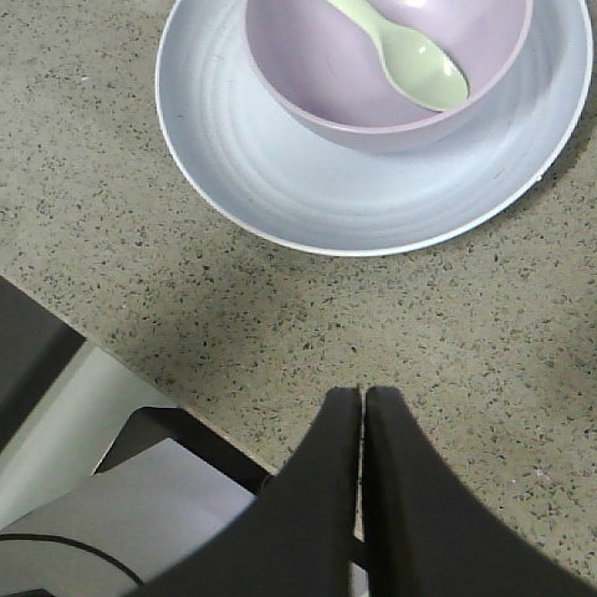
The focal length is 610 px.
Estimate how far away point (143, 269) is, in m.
0.314
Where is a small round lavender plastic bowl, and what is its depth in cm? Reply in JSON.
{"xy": [311, 56], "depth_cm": 32.3}
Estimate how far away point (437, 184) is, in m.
0.301
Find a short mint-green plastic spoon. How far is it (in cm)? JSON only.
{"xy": [419, 69], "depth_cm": 31.9}
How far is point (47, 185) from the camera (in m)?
0.339
